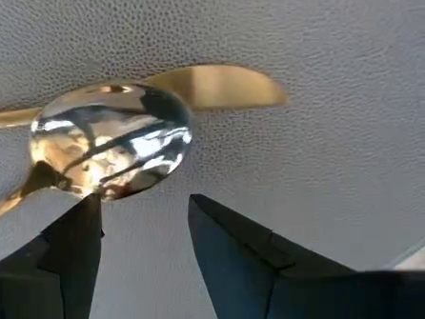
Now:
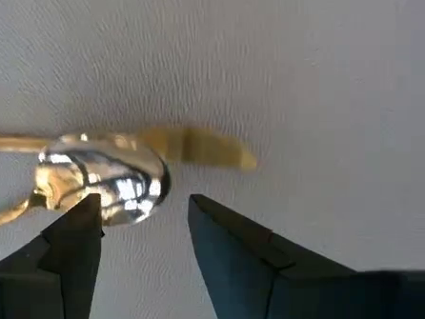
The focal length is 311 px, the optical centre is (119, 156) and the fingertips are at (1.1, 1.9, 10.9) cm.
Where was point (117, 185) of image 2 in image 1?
[133, 142]
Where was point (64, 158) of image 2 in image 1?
[63, 123]
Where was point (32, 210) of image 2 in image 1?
[32, 194]
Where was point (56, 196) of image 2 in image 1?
[58, 171]
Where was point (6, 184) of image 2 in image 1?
out of view
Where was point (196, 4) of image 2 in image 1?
out of view
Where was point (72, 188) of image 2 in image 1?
[76, 158]
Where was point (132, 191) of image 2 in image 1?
[154, 144]
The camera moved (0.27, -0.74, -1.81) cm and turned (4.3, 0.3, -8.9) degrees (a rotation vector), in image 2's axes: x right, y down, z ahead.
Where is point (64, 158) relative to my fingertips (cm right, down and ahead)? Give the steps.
Match in image 1: (63, 123)
Lens distortion: small
With the camera's turn undone = (63, 123) rotated by (-4.3, -0.3, 8.9) degrees = (66, 138)
Disparity in y = 138 - 158 = -20 px
Pixels from centre = 138 - 156 = -18 px
Depth = (focal length * move down - pixels from centre * move ahead) / disparity = (311 * (-0.74) - (-18) * (-1.81)) / (-20) = (-230.14 - 32.58) / (-20) = -262.72 / (-20) = 13.1 cm
Right of the camera = (x - centre x) * depth / focal length = (64 - 119) * 13.1 / 311 = -2.3 cm
Down from the camera = (y - centre y) * depth / focal length = (158 - 156) * 13.1 / 311 = 0.1 cm
Offset = (right, down, depth) - fingertips = (-2.3, 0.1, 13.1) - (1.1, 1.9, 10.9) = (-3.4, -1.8, 2.2) cm
Is that point where the fingertips would close? no
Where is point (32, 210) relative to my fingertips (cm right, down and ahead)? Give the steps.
Match in image 1: (32, 194)
Lens distortion: small
With the camera's turn undone = (32, 194) rotated by (-4.3, -0.3, 8.9) degrees = (23, 204)
Disparity in x = 23 - 32 = -9 px, too small to triangulate
Estimated depth ≈ 15.4 cm
Right of the camera = (x - centre x) * depth / focal length = (32 - 119) * 15.4 / 311 = -4.3 cm
Down from the camera = (y - centre y) * depth / focal length = (210 - 156) * 15.4 / 311 = 2.7 cm
Offset = (right, down, depth) - fingertips = (-4.3, 2.7, 15.4) - (1.1, 1.9, 10.9) = (-5.4, 0.8, 4.5) cm
Is that point where the fingertips would close? no
